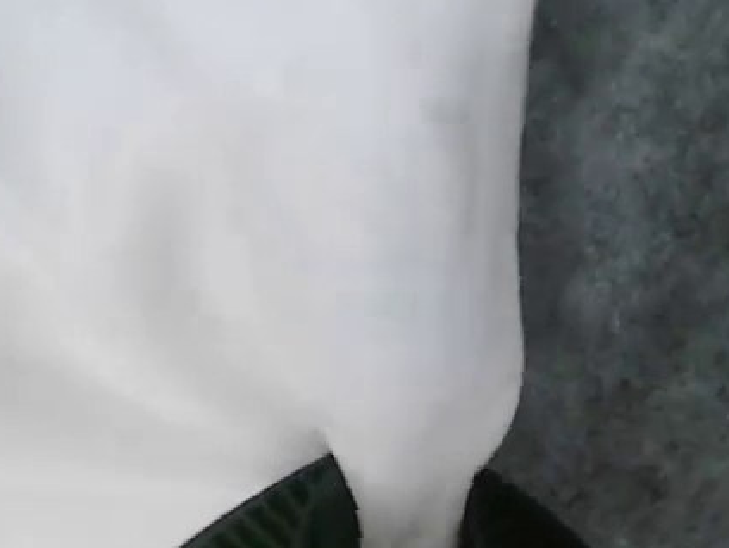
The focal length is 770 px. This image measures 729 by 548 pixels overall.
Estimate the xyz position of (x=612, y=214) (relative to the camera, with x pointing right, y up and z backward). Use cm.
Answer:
(4.7, 1.1, -14.5)

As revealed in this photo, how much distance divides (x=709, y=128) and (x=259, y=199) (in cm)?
8.6

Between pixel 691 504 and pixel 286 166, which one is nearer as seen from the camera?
pixel 286 166

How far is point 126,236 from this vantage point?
123 mm

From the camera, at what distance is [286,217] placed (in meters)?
0.124

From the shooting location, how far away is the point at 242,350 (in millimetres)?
128

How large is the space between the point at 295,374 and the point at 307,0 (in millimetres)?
58

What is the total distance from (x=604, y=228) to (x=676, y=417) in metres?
0.042

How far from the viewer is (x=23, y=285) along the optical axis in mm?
123

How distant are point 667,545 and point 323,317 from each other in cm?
9.0

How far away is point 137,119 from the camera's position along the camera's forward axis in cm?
12.1

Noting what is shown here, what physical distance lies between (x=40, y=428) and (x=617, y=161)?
0.361 ft

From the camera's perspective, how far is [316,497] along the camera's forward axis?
113mm

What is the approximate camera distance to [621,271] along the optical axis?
0.148 m

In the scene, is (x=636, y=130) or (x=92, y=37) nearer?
(x=92, y=37)

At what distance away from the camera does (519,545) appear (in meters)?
0.103

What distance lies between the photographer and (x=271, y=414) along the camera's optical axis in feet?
0.424

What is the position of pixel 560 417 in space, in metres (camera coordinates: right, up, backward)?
(0.039, -0.028, -0.151)

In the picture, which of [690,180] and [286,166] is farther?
[690,180]

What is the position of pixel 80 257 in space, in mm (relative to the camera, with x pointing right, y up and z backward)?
(-44, 2, -123)
